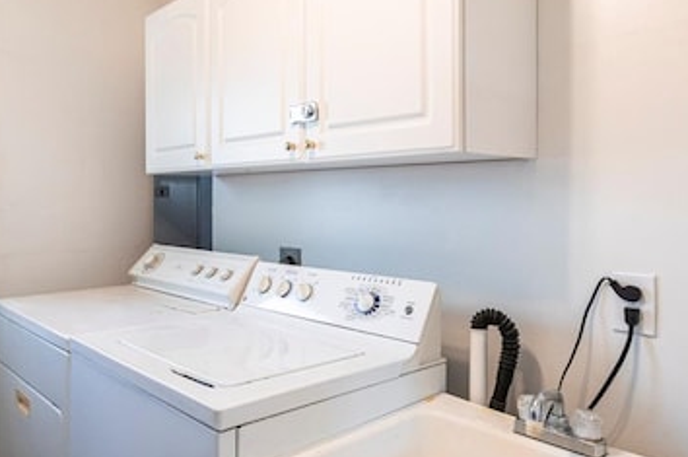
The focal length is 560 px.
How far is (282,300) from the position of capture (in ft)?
5.39

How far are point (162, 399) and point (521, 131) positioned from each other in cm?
97

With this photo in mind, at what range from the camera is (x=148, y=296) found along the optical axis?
79.5 inches

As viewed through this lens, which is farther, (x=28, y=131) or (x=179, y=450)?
(x=28, y=131)

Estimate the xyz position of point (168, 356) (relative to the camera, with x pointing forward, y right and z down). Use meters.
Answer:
(1.23, -0.39, 0.28)

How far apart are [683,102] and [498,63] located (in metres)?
0.36

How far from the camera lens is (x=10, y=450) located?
68.2 inches

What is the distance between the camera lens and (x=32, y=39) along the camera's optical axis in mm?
2155

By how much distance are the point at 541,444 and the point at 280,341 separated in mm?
608

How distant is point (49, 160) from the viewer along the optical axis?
7.34 feet

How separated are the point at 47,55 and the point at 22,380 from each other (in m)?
1.34

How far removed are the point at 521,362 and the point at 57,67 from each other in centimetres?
209

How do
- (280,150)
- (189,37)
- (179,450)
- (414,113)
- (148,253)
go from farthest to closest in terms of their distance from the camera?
1. (148,253)
2. (189,37)
3. (280,150)
4. (414,113)
5. (179,450)

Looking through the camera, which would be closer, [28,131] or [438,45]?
[438,45]

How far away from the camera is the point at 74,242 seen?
7.64 feet

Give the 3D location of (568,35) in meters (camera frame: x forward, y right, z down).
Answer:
(1.31, 0.50, -0.44)

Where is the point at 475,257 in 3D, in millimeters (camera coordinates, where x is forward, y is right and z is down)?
(1491, 329, 71)

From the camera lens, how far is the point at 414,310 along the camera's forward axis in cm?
137

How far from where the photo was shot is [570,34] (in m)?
1.31

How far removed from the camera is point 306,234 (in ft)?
6.32

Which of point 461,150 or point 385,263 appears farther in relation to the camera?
point 385,263

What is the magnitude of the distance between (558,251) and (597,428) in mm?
402

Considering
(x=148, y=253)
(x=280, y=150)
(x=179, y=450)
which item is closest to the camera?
(x=179, y=450)
